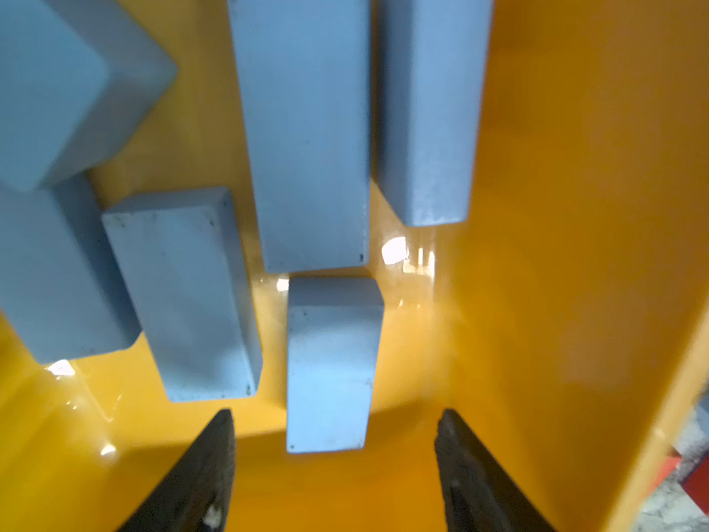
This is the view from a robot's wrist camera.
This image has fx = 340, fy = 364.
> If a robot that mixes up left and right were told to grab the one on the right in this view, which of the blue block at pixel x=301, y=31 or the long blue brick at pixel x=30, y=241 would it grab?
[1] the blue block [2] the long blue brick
2
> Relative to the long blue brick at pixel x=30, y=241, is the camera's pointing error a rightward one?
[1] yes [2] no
1
